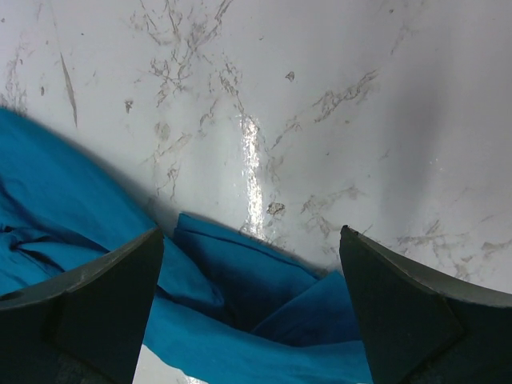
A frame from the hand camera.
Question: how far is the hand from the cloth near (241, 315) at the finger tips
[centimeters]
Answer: 10cm.

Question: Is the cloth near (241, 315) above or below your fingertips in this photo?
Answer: Below.

